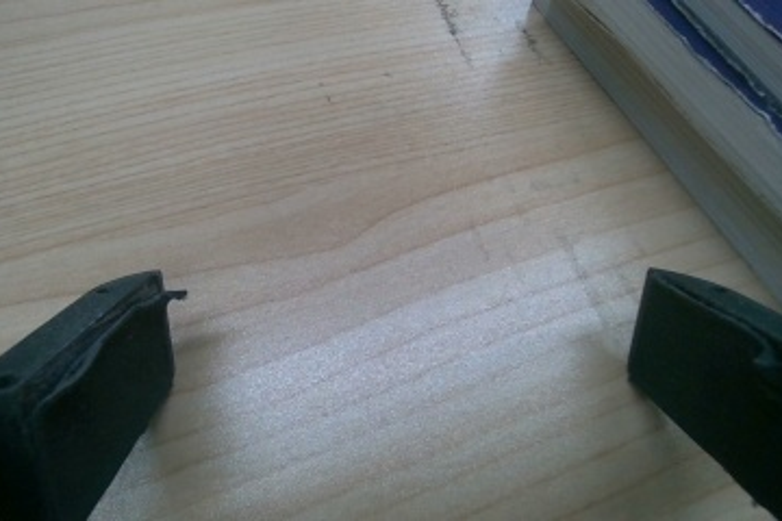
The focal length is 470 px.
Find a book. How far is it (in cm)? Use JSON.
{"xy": [730, 148], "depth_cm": 9.6}
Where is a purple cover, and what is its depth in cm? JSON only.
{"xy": [715, 61], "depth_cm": 9.5}
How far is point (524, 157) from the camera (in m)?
0.120
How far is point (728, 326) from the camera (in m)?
0.066
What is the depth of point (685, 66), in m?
0.100
